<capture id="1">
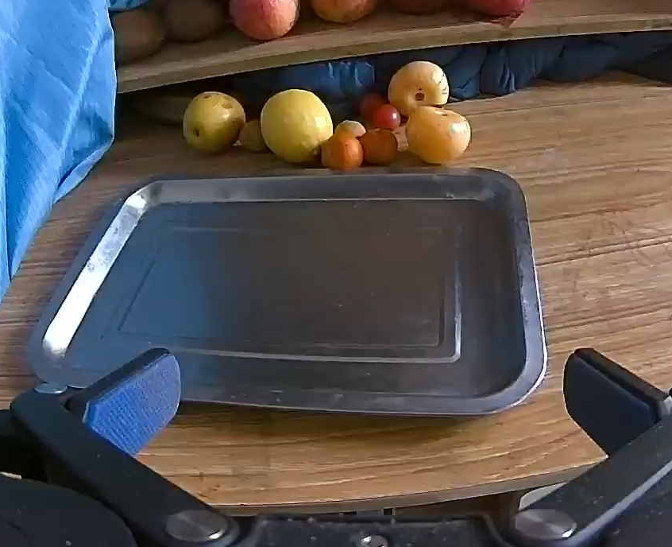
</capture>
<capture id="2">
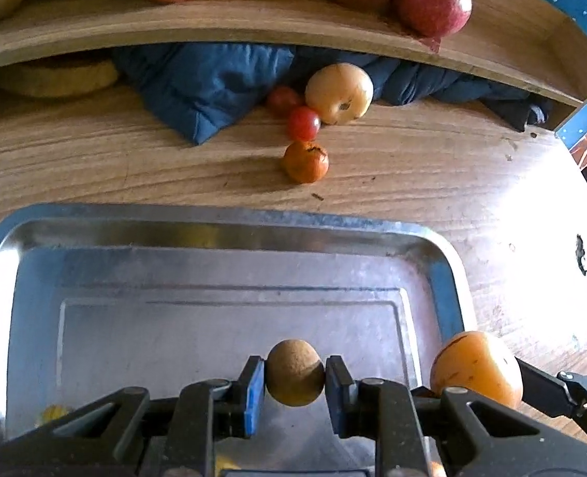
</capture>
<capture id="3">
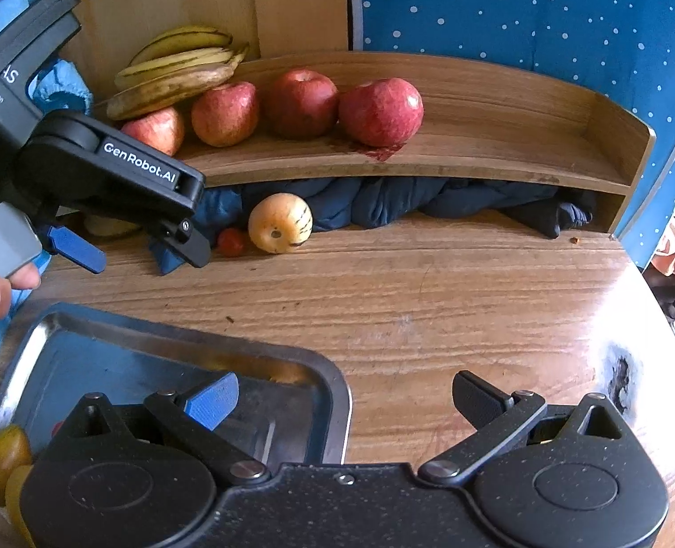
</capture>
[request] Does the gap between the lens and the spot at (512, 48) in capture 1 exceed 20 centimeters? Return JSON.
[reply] {"estimate": true}
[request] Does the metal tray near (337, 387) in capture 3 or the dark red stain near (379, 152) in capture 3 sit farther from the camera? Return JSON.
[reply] {"estimate": "dark red stain"}
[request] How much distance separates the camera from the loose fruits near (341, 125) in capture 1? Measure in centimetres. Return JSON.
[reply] {"estimate_cm": 46.0}
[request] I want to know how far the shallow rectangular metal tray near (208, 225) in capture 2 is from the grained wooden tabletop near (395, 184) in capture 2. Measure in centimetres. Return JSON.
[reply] {"estimate_cm": 14.9}
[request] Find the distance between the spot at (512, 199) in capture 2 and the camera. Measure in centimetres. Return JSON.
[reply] {"estimate_cm": 32.4}
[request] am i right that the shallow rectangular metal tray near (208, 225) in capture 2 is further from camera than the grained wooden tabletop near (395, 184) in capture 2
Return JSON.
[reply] {"estimate": false}
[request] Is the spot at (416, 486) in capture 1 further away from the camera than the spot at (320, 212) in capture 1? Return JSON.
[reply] {"estimate": false}
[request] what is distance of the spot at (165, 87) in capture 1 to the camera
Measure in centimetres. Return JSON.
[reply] {"estimate_cm": 54.0}
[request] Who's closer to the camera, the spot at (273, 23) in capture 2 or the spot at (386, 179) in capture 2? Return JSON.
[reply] {"estimate": "spot at (273, 23) in capture 2"}
